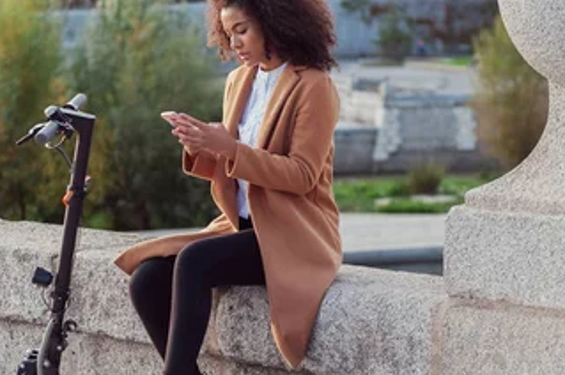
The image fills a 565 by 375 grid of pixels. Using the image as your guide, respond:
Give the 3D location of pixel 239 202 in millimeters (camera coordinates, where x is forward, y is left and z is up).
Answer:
(4932, 121, -43)

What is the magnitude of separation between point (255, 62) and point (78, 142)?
598mm

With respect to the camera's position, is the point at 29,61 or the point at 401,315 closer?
the point at 401,315

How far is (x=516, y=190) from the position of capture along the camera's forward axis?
175 inches

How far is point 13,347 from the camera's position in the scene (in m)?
5.82

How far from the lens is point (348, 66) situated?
78.0 meters

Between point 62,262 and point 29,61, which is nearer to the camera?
point 62,262

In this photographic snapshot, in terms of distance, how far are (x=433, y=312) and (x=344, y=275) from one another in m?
0.46

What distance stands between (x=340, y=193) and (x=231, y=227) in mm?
26325

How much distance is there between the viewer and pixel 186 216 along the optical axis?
25824 mm

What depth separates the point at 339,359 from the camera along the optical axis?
4.67m

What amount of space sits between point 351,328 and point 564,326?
65 cm

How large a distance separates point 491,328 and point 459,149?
3450 centimetres

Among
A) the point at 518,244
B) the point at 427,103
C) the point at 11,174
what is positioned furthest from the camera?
the point at 427,103

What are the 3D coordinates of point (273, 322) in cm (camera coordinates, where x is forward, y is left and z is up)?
(470, 2, -37)

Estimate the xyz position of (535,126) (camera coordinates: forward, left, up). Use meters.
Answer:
(32.40, -4.71, 1.13)

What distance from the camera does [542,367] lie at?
13.9 feet

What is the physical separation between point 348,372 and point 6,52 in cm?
2173

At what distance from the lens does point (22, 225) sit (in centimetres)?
627

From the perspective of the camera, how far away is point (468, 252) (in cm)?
448

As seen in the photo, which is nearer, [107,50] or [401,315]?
[401,315]

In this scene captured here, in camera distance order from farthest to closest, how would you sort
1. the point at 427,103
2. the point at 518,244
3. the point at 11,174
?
the point at 427,103, the point at 11,174, the point at 518,244

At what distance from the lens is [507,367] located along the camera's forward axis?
433 cm
